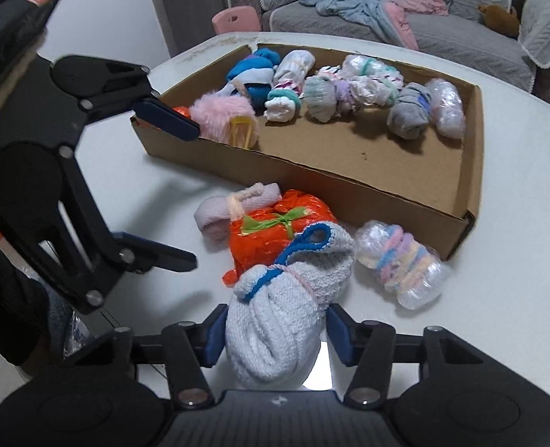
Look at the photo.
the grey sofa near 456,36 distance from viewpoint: 720 millimetres.
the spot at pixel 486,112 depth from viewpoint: 273 millimetres.
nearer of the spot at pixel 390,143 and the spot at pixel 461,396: The spot at pixel 461,396.
